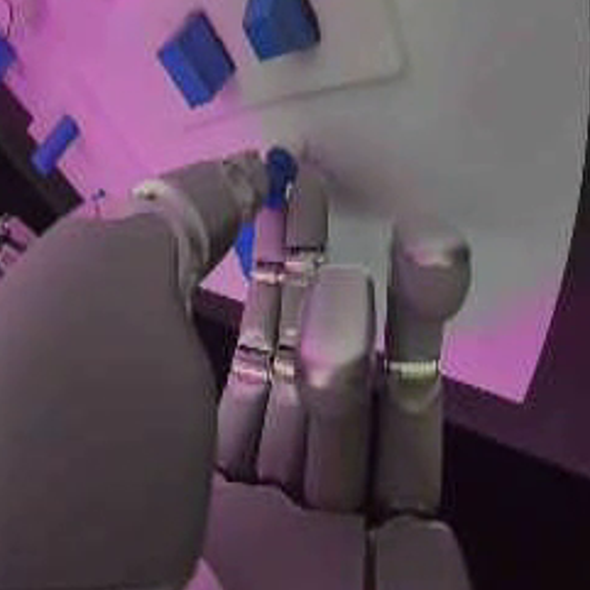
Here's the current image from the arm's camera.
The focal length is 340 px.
[request] Range to point 15,52? Give it in centimeters. Leave out the unit.
[reply] 16.8
[request] depth of point 488,263
Give it in centimeters. Leave out the unit.
[reply] 13.1
[request] How far would I have to move to get from point 466,414 to point 15,52 in a straight line? Give it in centimeters. Leave out the unit.
[reply] 44.4
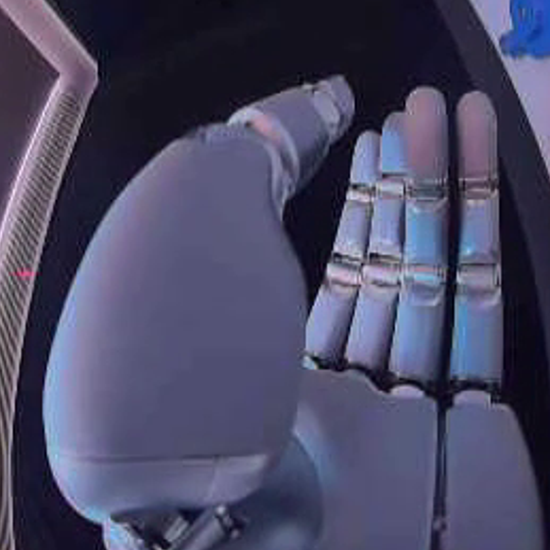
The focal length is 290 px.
[request] Range to point 351,18? Give it in centimeters. Leave out the unit.
[reply] 68.6
[request] depth of point 204,96
Give it in centimeters. Leave out the unit.
[reply] 87.4
[request] How far would I have to move to get from point 168,64 to point 351,18 in a straight line? Give it in centimeters. Leave out the unit.
[reply] 74.4
